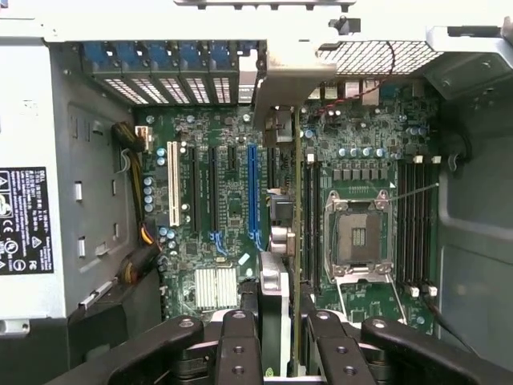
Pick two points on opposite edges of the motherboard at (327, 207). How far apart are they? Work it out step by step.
Actual size: about 31.3 cm
Edges: (145, 206), (434, 209)
Size in pixels = sqrt((434 - 145)^2 + (209 - 206)^2) = 289 px
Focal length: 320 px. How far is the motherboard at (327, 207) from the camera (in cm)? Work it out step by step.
Distance = focal length * actual size / size in pixels = 320 * 31.3 / 289 = 34.7 cm
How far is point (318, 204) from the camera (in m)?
0.34
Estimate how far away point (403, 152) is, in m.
0.34
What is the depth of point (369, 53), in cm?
24.3
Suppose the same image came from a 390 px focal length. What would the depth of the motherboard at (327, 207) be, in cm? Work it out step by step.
Distance = focal length * actual size / size in pixels = 390 * 31.3 / 289 = 42.2 cm
